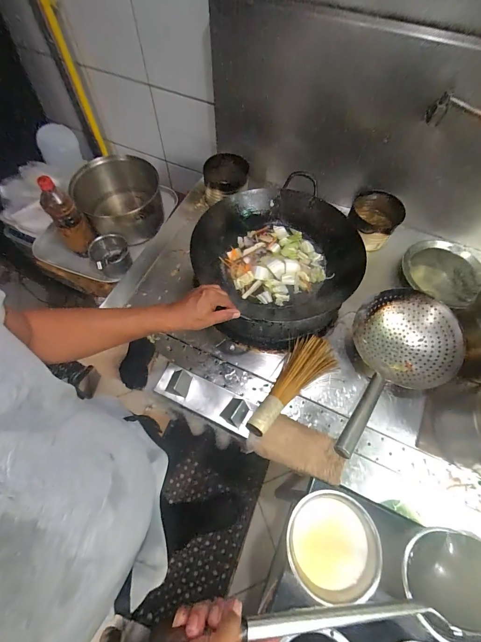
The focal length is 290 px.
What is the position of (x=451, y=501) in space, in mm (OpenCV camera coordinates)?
(467, 399, 646)

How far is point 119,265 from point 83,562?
2.625ft

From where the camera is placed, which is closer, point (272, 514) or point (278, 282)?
point (278, 282)

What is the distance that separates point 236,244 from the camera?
0.833m

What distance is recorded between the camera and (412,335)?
0.772 m

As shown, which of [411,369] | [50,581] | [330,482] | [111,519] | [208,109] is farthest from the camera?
[208,109]

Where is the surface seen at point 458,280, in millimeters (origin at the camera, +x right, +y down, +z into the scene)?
(684, -128, 914)

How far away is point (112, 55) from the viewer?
1.094 metres

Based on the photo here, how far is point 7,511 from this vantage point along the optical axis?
0.204 m

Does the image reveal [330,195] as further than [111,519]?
Yes

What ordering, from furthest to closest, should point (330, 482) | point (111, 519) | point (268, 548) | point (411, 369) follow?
point (268, 548), point (411, 369), point (330, 482), point (111, 519)

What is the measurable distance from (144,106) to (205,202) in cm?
56.1

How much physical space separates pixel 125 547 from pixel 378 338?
697 millimetres

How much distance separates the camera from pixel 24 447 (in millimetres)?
234

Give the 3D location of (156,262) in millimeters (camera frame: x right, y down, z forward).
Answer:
(-277, -193, 959)

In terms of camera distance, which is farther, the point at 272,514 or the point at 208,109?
the point at 272,514

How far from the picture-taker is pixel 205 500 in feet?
4.007

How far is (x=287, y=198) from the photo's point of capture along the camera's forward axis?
2.871ft

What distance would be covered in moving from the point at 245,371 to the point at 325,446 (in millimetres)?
262

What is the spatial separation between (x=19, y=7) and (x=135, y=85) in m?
0.444

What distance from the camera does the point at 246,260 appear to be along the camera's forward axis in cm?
80.8

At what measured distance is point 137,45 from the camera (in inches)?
40.32

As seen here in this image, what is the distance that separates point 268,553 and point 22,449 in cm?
131.3
